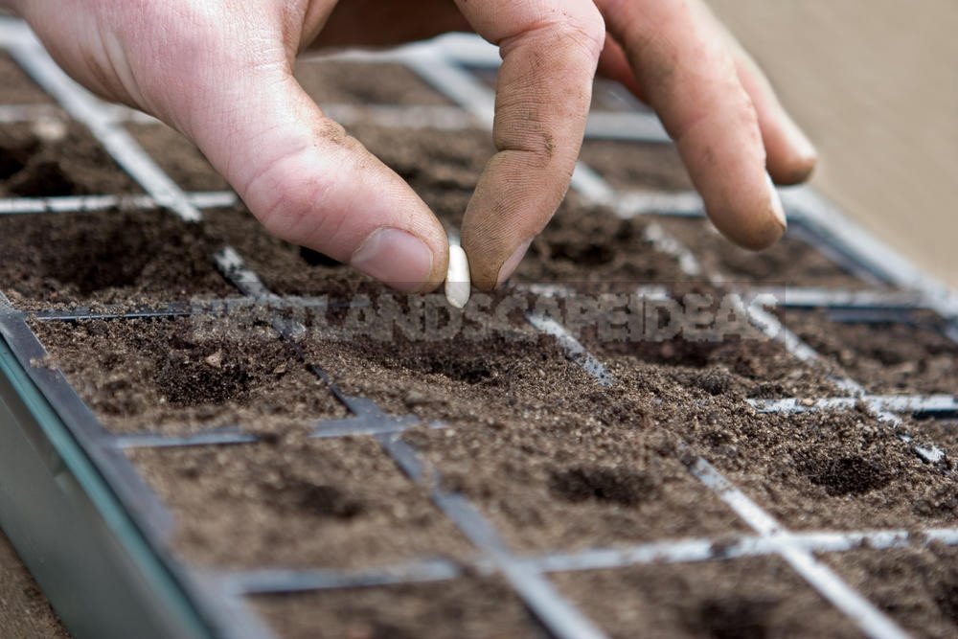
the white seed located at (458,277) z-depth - 33 centimetres
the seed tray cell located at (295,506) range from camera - 27 centimetres
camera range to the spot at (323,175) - 30 centimetres
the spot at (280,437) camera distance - 28 centimetres
